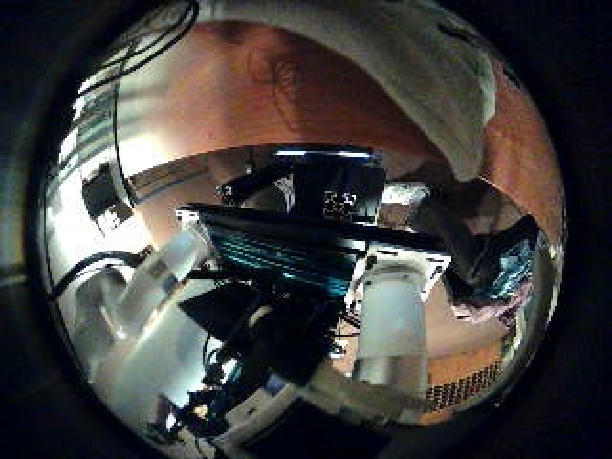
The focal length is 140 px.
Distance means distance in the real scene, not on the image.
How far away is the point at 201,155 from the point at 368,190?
4.548ft

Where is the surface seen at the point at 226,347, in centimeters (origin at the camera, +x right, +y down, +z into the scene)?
(-12.0, 19.7, 17.2)

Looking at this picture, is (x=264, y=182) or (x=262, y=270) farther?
(x=264, y=182)

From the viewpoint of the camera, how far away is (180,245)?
27.0 centimetres

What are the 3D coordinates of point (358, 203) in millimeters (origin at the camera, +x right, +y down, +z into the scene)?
(222, -86, 531)

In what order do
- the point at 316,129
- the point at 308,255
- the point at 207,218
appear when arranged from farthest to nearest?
the point at 207,218 > the point at 308,255 > the point at 316,129

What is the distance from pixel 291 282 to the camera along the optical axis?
29.4 cm

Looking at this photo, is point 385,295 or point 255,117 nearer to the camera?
point 255,117

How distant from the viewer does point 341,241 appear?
0.20 m

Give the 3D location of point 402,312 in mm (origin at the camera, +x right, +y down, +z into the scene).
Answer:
(118, 101, 129)

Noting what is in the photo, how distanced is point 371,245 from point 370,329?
0.11m

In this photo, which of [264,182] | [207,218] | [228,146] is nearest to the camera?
[228,146]

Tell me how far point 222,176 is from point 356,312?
1.30 metres

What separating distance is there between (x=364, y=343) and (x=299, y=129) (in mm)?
229

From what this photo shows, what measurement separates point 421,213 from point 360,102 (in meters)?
0.69

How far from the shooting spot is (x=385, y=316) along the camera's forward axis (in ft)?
0.45

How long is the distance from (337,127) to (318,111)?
17 mm

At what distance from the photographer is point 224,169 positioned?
3.485 ft

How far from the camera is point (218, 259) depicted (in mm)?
352

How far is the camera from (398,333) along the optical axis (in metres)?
0.11

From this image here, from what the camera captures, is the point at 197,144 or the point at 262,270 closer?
the point at 197,144

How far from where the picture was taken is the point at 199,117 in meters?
0.11

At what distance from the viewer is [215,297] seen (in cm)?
34.8
